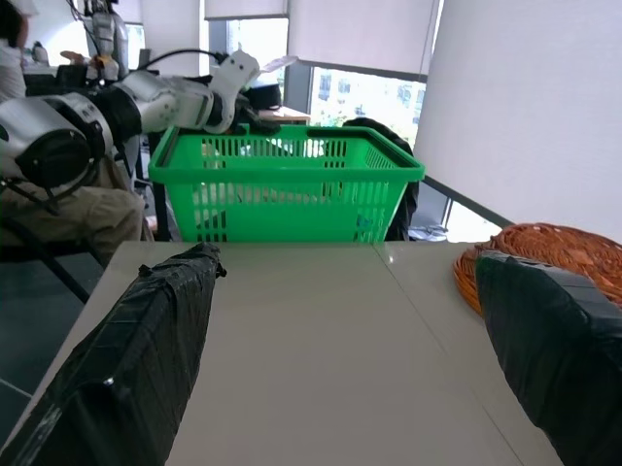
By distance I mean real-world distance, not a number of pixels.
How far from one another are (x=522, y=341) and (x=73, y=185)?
0.42 meters

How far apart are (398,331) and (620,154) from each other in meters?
0.58

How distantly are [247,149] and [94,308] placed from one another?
48.8cm

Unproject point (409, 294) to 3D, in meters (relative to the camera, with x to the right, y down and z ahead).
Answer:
(0.132, 0.078, 0.490)

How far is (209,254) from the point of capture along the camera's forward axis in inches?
3.80

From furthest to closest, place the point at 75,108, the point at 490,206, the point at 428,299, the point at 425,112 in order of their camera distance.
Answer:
the point at 425,112 → the point at 490,206 → the point at 428,299 → the point at 75,108

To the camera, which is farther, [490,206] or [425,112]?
[425,112]

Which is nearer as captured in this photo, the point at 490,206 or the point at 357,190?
the point at 357,190

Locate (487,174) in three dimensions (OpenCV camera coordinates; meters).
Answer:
(0.464, -0.153, 0.975)

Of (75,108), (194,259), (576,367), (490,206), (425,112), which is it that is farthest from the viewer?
(425,112)

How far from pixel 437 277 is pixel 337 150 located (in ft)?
1.26

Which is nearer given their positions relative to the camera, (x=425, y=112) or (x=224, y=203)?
(x=224, y=203)

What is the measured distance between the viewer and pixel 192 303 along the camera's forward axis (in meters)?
0.08

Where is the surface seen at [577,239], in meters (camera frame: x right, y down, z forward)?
(0.354, 0.007, 0.494)

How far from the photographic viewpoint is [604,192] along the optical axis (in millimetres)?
702

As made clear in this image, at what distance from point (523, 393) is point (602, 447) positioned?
0.02m

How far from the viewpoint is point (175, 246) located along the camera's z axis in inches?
21.93

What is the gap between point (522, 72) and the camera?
869 mm

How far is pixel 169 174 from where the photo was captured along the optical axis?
473 mm

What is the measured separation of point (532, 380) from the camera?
0.248ft

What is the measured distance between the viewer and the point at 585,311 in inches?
2.52

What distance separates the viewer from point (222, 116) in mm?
540

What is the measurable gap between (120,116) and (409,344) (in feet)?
1.27
